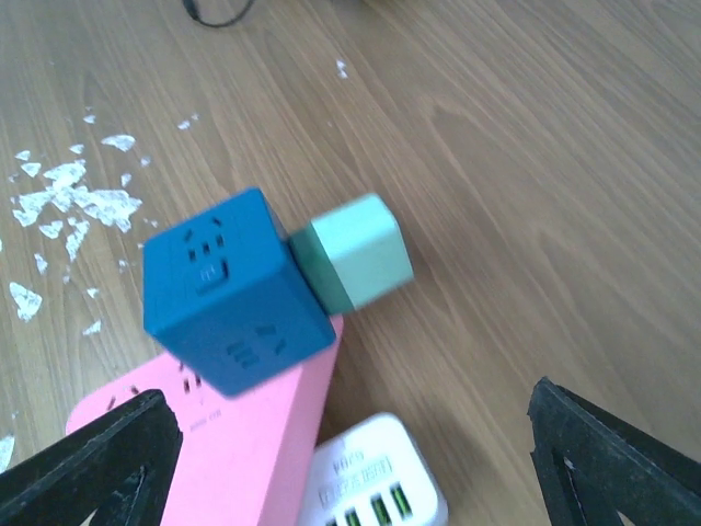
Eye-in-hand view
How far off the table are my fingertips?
The tips are 14.1 cm up.
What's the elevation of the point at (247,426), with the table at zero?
It's 5.6 cm up.
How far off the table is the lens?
The camera is at 24.1 cm.
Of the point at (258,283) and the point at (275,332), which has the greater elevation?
The point at (258,283) is higher.
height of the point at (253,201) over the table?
Its height is 8.4 cm.
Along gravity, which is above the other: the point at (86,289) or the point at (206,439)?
The point at (206,439) is higher.
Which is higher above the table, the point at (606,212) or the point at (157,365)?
It's the point at (157,365).
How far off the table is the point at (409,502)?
It's 4.2 cm up.
